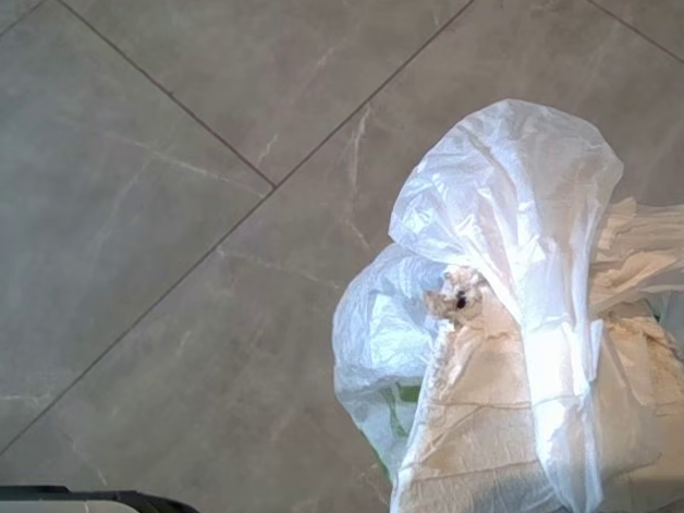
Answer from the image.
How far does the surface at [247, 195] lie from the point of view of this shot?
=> 80.8 centimetres
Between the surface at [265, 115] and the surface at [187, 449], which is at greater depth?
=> The surface at [265, 115]
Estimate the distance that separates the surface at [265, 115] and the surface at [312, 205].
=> 13.0 centimetres
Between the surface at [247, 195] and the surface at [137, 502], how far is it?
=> 42.0 centimetres
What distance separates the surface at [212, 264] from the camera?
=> 78.7 centimetres
